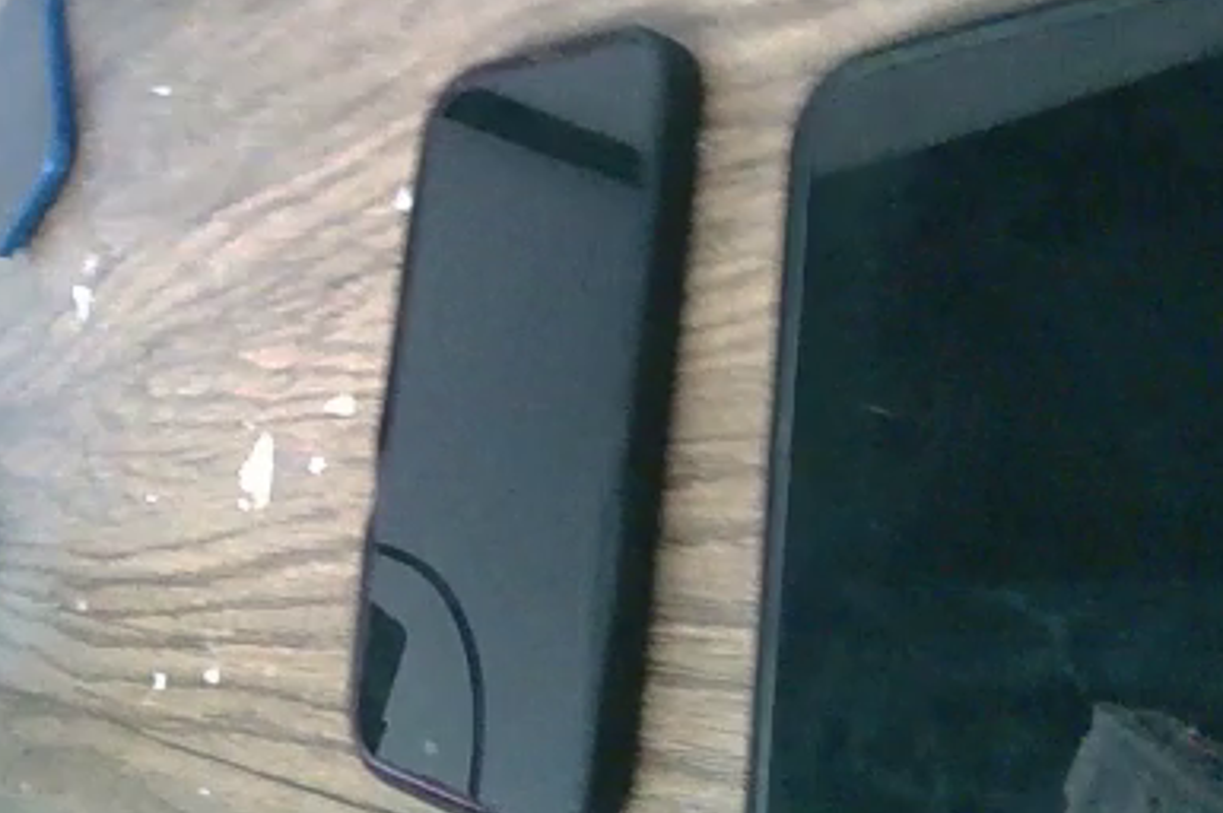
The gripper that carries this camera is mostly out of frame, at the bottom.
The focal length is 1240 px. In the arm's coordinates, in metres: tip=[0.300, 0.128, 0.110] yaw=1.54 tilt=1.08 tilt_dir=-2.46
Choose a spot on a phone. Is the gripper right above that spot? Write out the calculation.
Phone: pixel (525, 433)
Where the gripper would land: (1060, 761)
Error right in the image ~ -0.097 m
Error up in the image ~ 0.056 m
Image right, in the arm's axes = (cos(yaw), sin(yaw)) = (cos(1.54), sin(1.54)) = (0.031, 1.000)
Image up, in the arm's axes = (-sin(yaw), cos(yaw)) = (-1.000, 0.031)
Move = error right * image right + error up * image up = -0.097 * (0.031, 1.000) + 0.056 * (-1.000, 0.031) = (-0.059, -0.095) m
Target = tip + move = (0.300, 0.128) + (-0.059, -0.095) = (0.241, 0.033) m
Length of the move = sqrt((-0.059)**2 + (-0.095)**2) = 0.112 m
Lined up (within 0.02 m)? 0.112 >= 0.02, so no
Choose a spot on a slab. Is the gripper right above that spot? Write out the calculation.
Slab: pixel (1049, 528)
Where the gripper would land: (1060, 761)
Error right in the image ~ 0.002 m
Error up in the image ~ 0.028 m
Image right, in the arm's axes = (cos(yaw), sin(yaw)) = (cos(1.54), sin(1.54)) = (0.031, 1.000)
Image up, in the arm's axes = (-sin(yaw), cos(yaw)) = (-1.000, 0.031)
Move = error right * image right + error up * image up = 0.002 * (0.031, 1.000) + 0.028 * (-1.000, 0.031) = (-0.028, 0.003) m
Target = tip + move = (0.300, 0.128) + (-0.028, 0.003) = (0.272, 0.131) m
Length of the move = sqrt((-0.028)**2 + 0.003**2) = 0.028 m
Lined up (within 0.02 m)? 0.028 >= 0.02, so no
